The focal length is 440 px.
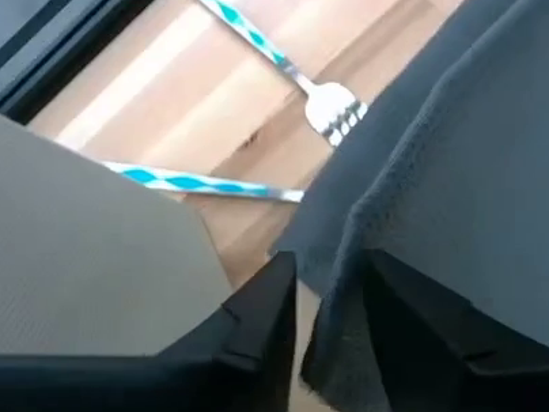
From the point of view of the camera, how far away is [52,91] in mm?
328

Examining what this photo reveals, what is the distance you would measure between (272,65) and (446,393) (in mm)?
252

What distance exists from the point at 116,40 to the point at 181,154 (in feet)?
0.374

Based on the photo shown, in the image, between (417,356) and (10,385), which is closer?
(10,385)

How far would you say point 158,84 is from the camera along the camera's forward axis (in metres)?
0.306

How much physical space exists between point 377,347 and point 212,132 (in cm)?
21.5

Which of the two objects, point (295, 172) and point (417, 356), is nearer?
point (417, 356)

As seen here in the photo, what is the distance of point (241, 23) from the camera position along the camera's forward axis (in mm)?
296

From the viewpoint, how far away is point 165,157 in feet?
0.957

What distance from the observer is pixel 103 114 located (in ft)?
1.030

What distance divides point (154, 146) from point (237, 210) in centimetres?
7.7

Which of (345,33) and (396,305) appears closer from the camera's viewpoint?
(396,305)

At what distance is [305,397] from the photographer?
0.767ft

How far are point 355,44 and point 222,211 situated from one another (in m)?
0.132

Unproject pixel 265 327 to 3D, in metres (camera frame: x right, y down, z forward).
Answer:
(-0.001, 0.019, 0.068)

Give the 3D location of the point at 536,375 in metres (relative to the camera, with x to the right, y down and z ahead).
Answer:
(0.025, 0.016, 0.042)

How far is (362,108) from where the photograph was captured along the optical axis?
0.258 meters

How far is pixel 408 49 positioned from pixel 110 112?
20.6 cm

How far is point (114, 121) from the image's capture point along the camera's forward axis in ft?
1.016

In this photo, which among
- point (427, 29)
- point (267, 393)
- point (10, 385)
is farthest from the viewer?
point (427, 29)

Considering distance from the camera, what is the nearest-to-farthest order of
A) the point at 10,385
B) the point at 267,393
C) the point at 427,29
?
1. the point at 10,385
2. the point at 267,393
3. the point at 427,29

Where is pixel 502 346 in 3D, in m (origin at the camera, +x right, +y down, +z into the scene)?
(0.032, 0.020, 0.061)

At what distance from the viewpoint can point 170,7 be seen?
0.318 meters
